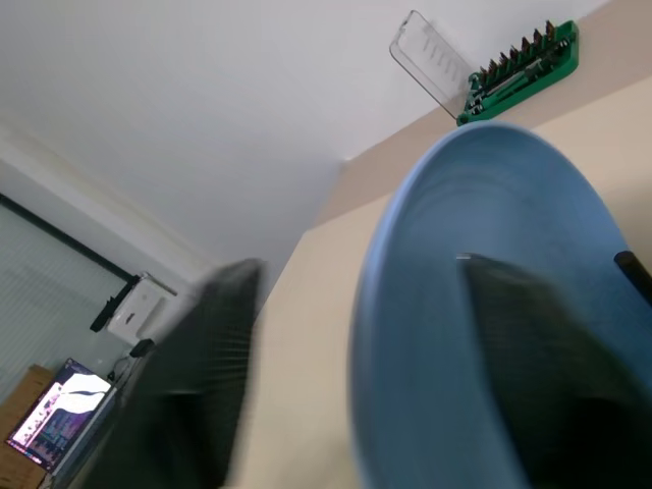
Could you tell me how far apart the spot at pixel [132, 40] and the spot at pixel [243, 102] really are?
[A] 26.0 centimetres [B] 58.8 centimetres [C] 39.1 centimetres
[A]
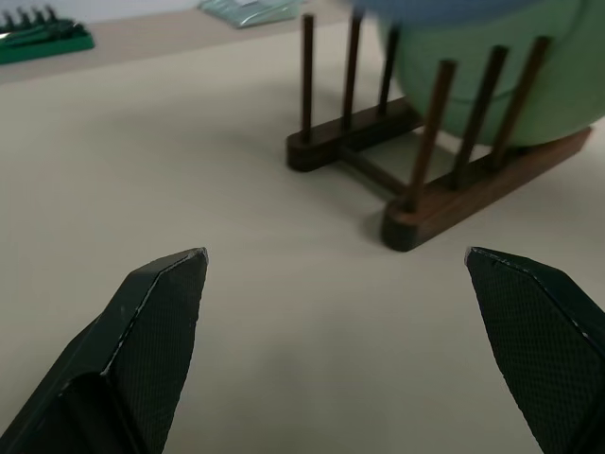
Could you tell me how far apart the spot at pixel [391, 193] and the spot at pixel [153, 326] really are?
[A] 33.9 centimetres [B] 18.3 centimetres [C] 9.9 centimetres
[B]
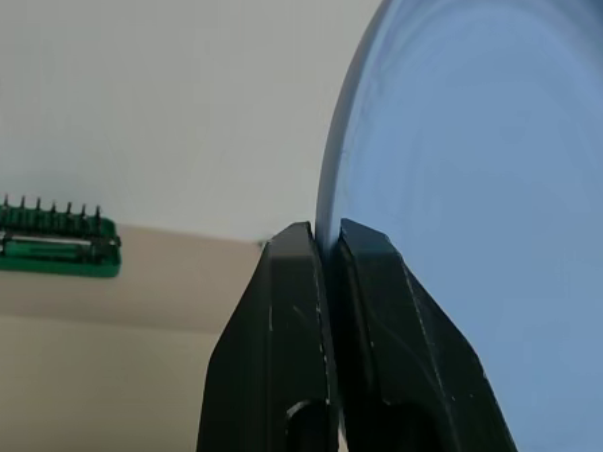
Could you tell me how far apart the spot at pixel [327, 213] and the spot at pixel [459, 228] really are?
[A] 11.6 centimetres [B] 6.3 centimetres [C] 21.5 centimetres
[B]
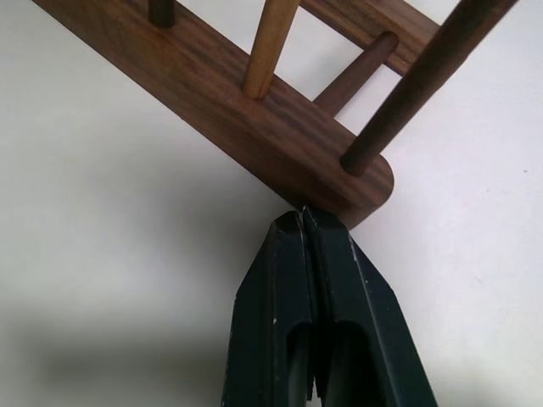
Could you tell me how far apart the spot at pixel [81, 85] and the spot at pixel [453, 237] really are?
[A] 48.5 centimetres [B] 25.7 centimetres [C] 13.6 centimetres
[C]
